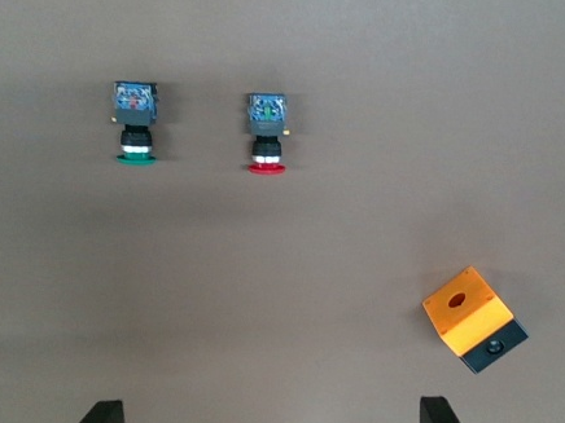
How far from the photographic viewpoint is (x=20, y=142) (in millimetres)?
515

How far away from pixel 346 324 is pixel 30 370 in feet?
1.247

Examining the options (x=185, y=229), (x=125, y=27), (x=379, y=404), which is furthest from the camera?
(x=379, y=404)

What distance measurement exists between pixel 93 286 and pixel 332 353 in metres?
0.286

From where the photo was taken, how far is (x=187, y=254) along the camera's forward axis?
0.554 metres

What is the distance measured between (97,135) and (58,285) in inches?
7.06

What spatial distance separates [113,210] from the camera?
538mm

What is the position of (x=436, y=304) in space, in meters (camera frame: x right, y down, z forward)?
(0.172, 0.105, 0.552)

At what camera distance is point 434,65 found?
489 mm

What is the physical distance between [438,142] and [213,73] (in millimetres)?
238

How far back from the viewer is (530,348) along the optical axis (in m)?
0.595

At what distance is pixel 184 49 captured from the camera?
1.593ft

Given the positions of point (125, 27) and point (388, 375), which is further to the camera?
point (388, 375)

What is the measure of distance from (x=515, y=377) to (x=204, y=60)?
0.524m

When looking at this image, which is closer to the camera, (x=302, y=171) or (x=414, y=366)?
(x=302, y=171)

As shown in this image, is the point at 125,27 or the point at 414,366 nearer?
the point at 125,27

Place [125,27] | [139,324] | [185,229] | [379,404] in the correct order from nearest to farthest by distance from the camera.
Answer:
[125,27]
[185,229]
[139,324]
[379,404]

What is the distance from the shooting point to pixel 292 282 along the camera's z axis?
1.856ft

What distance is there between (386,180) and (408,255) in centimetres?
9.2

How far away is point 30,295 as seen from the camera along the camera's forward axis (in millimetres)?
570

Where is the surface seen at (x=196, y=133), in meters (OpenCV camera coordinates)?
(-0.086, -0.078, 0.512)

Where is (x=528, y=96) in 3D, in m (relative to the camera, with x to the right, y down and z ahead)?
(0.249, -0.117, 0.498)

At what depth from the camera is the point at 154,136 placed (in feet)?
1.682
